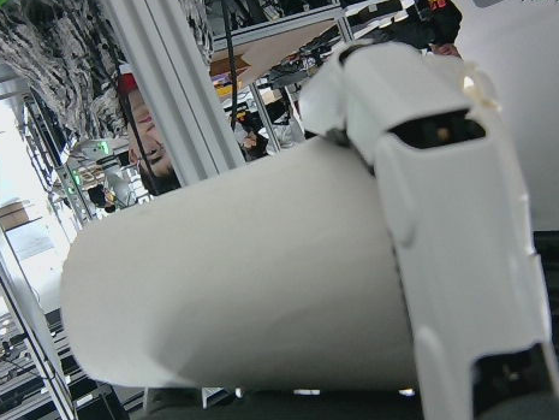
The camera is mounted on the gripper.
Question: Find the distance between the point at 356,226 and the camera. In centimetres, please. Tell me briefly.
Answer: 10.1 centimetres, roughly.

Question: Depth comparison between the point at 495,392 and the point at 197,167: which is farther? Tell me briefly.
Answer: It's the point at 197,167.

Question: Would the point at 535,278 be more than 6.4 centimetres from the camera in this shot?
Answer: Yes.

Question: How far back from the lens is the point at 479,138? In centimetres, please. Tell me briefly.
Answer: Depth: 8.5 centimetres.

Question: Tell me the distance from the viewpoint to the point at 385,67. In centimetres, please. Tell me briefly.
Answer: Close to 9.9 centimetres.

Question: What's the camera depth reading for the point at 411,126? In centimetres, please. Tell me briefly.
Answer: Approximately 8.8 centimetres.

Question: Any idea how far the point at 385,67 is from the point at 535,278? In centimetres, please. Tell me briefly.
Answer: ~4.3 centimetres

